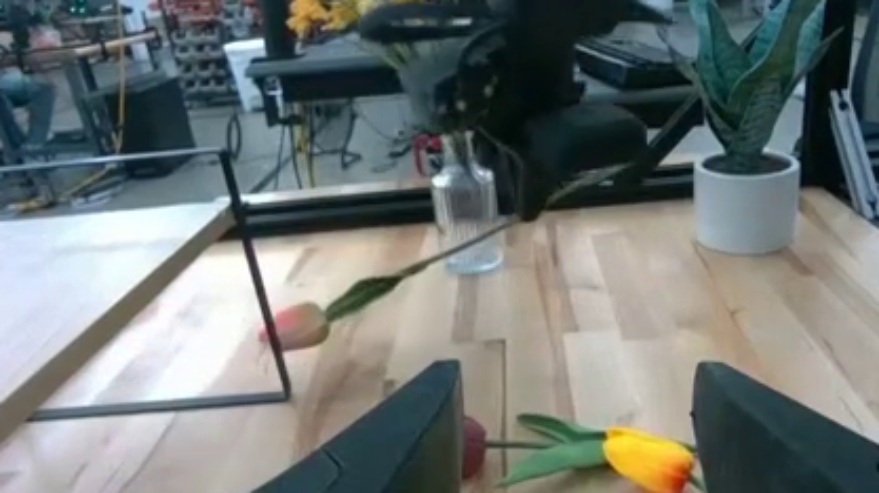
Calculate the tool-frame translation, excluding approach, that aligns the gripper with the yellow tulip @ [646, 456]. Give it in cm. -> right 6.1 / down 17.3
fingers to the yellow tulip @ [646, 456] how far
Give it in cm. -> 29.4
